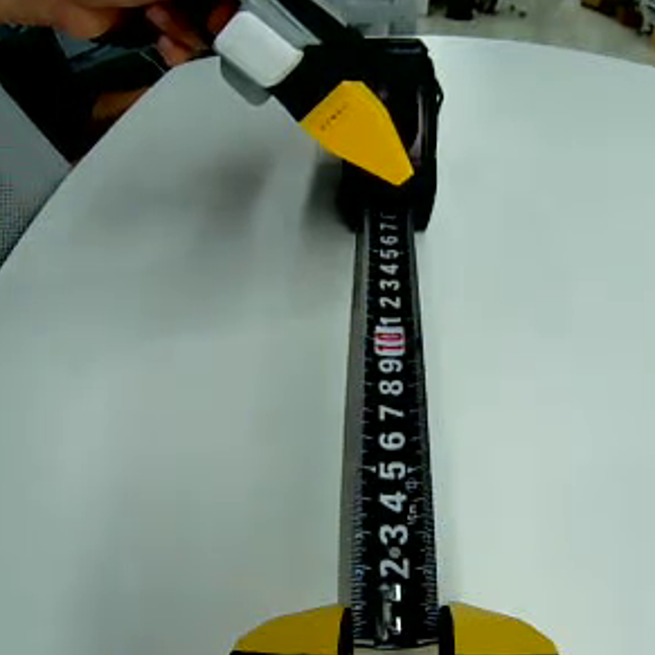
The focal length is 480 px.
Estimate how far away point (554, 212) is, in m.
0.241
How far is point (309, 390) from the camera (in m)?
0.175
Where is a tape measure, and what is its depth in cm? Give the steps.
Position in the image: (388, 449)
Opposite edges: (348, 427), (427, 424)
Apparent size = √((427 - 348)² + (427 - 424)²) = 79 px
Physical size ≈ 2.3 cm
Depth = focal length × physical size / apparent size = 480 × 2.3 / 79 = 14.0 cm
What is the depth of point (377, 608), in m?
0.107
